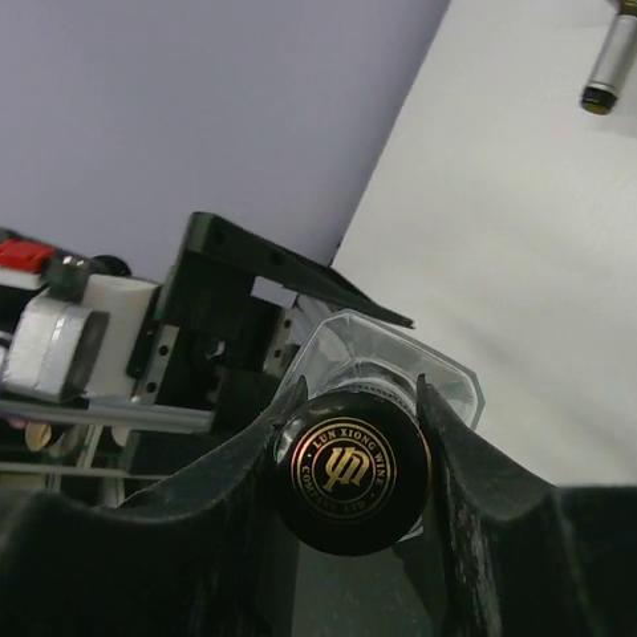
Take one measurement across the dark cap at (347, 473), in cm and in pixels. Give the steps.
Real size ~ 2.5 cm
Opposite edges: (275, 473), (430, 473)
Apparent size = 430 - 275 = 155 px
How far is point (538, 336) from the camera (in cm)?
47.3
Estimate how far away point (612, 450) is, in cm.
39.3
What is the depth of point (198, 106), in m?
0.70
